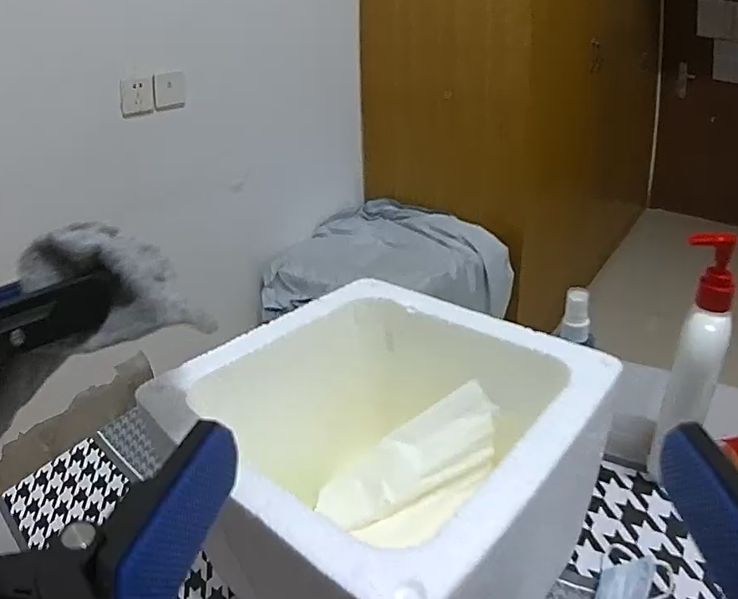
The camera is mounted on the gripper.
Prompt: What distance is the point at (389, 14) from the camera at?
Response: around 1.436 m

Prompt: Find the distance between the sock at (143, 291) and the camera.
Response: around 0.164 m

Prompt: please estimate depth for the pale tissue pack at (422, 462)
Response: around 0.280 m

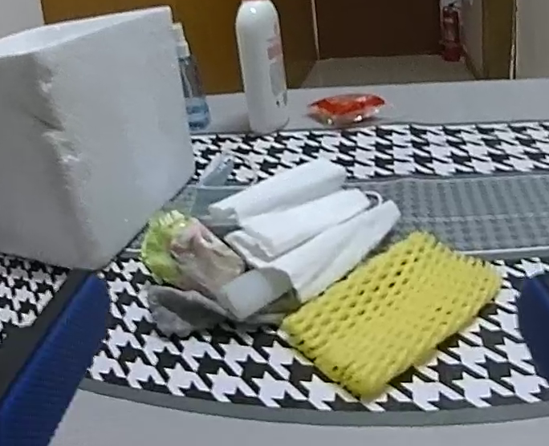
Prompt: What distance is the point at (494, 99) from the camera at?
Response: around 0.544 m

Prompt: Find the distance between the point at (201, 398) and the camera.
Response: around 0.238 m

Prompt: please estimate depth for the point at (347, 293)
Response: around 0.269 m

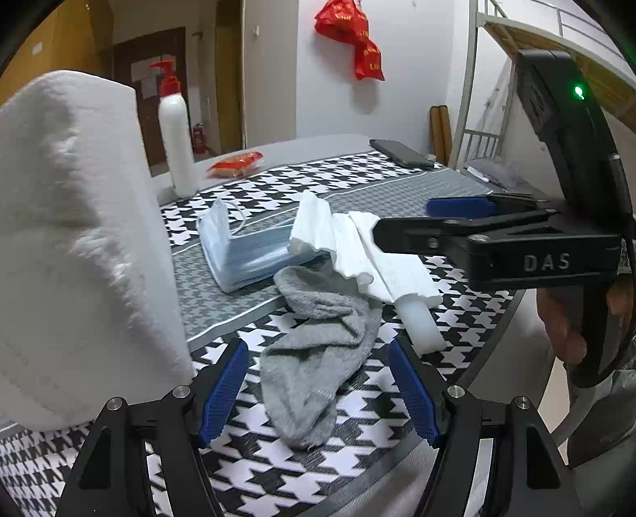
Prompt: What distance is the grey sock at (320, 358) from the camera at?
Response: around 0.131 m

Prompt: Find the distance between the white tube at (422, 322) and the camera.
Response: around 0.154 m

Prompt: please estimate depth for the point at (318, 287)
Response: around 0.162 m

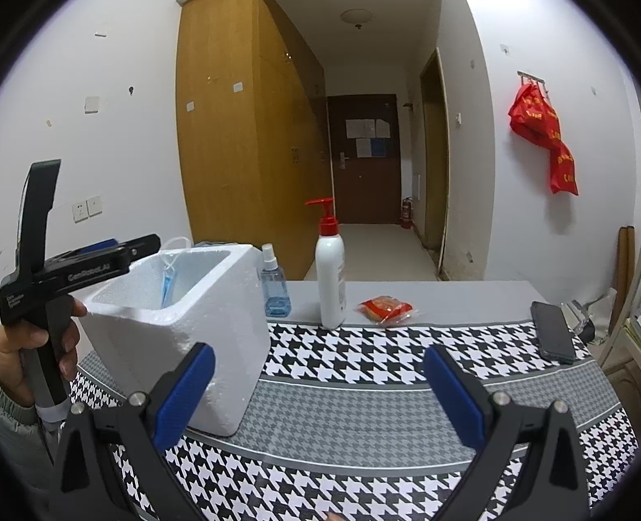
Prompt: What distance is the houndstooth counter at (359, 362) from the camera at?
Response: around 0.319 m

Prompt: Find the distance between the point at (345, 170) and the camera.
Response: around 3.665 m

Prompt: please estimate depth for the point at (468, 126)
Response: around 1.233 m

